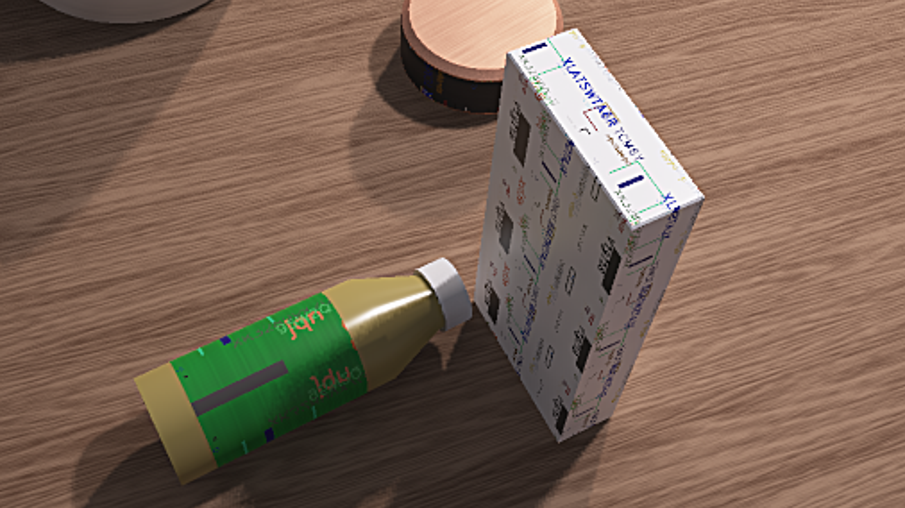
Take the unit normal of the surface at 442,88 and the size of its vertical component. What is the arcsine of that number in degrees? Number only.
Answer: 0
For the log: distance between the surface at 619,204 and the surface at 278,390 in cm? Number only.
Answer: 17.4
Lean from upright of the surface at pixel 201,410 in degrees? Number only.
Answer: 65
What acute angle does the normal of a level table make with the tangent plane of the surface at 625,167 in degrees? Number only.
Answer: 90
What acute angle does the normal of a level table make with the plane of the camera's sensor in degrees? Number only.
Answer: 59
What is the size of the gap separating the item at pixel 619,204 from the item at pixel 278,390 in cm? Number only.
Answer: 1.1
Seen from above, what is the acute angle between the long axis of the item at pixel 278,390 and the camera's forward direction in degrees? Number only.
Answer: 55
